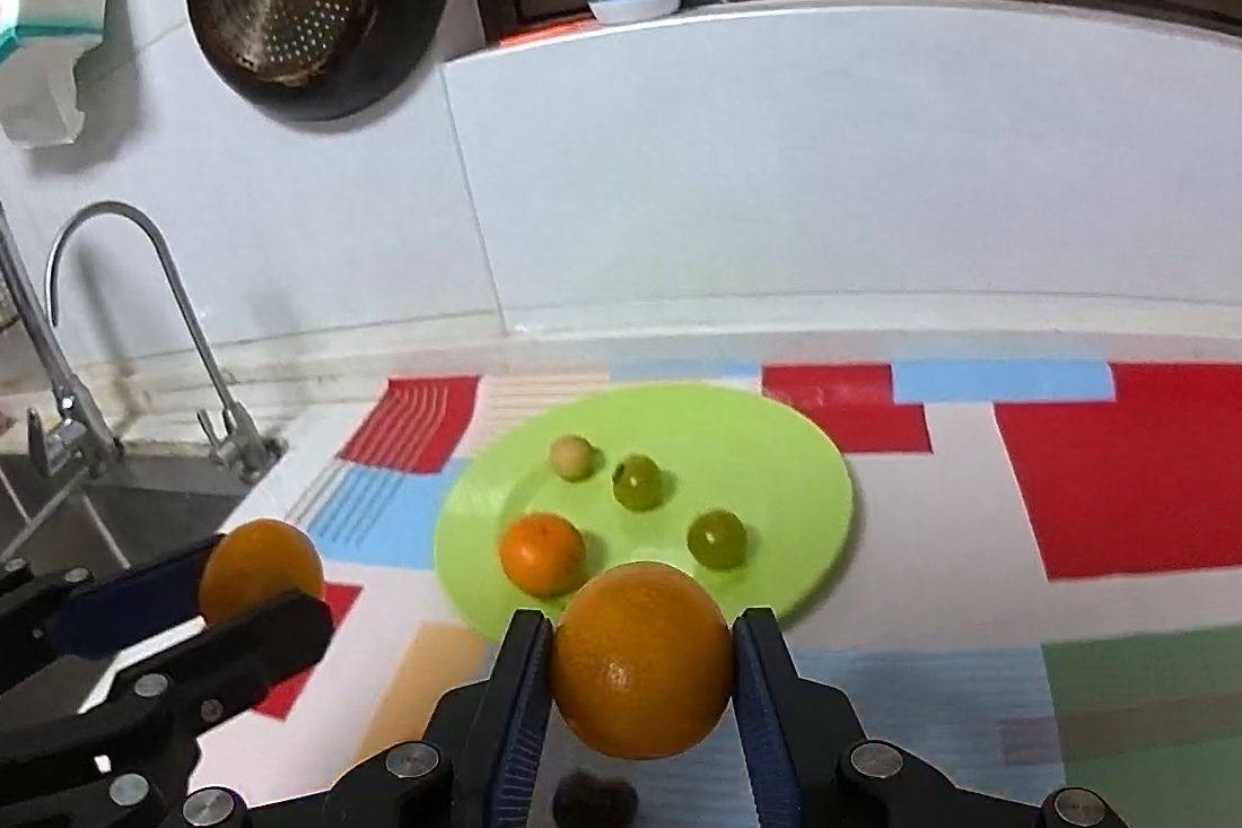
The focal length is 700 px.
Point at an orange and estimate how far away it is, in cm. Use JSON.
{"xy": [640, 661], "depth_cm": 10.5}
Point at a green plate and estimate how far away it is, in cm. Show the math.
Location: (741, 452)
Edge pixels: (438, 520), (851, 491)
Span in pixels = sqrt((851 - 438)**2 + (520 - 491)**2) = 414 px
Real span ~ 22.0 cm
Distance = focal length * real span / span in pixels = 700 * 22.0 / 414 = 37.2 cm
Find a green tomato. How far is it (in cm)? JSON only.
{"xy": [716, 539], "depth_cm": 31.8}
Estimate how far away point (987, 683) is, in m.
0.251
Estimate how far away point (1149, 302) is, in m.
0.377
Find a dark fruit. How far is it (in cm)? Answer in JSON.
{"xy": [589, 809], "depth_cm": 21.7}
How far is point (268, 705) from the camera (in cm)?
29.6
